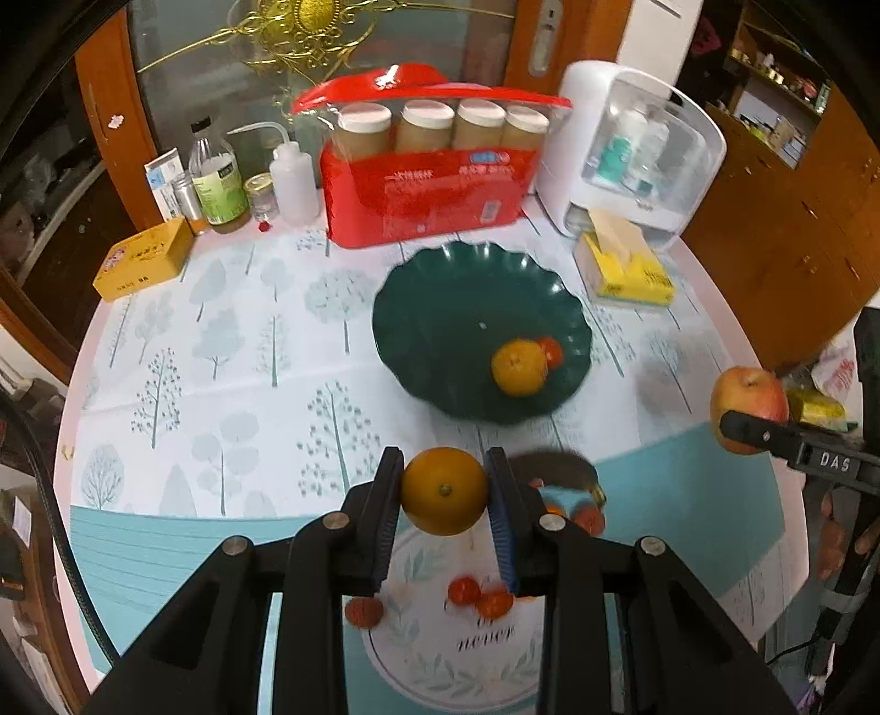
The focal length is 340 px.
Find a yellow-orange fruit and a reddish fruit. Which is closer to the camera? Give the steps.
Yellow-orange fruit: pixel (517, 367), depth ≈ 30.1 cm
Reddish fruit: pixel (364, 612), depth ≈ 20.9 cm
Depths: 20.9 < 30.1
Closer: reddish fruit
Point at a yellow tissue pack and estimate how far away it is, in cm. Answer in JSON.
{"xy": [625, 264], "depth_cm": 37.2}
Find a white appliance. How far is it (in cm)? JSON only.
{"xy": [633, 149], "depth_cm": 38.2}
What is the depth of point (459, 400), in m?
0.32
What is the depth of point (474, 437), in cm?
31.6
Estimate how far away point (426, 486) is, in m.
0.10
